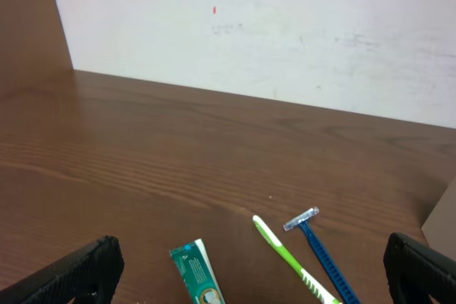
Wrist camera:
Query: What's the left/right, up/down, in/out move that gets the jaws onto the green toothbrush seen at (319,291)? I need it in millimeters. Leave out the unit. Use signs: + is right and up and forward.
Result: [+65, -148, +94]
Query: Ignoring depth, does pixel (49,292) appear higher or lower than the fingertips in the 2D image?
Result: lower
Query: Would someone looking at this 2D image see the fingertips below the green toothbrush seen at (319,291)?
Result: no
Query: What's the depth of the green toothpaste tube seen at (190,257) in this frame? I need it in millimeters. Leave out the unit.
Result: 264
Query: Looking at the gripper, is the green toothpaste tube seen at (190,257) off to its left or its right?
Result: left
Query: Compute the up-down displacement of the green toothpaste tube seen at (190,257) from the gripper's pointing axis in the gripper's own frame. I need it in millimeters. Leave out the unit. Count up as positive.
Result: -135
